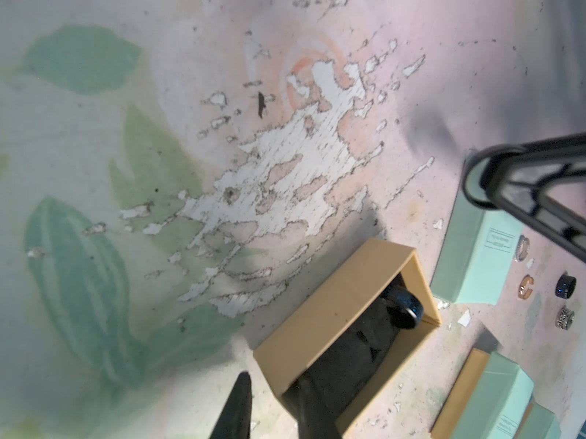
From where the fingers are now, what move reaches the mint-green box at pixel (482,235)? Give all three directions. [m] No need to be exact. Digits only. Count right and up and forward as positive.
(0.12, 0.03, 0.06)
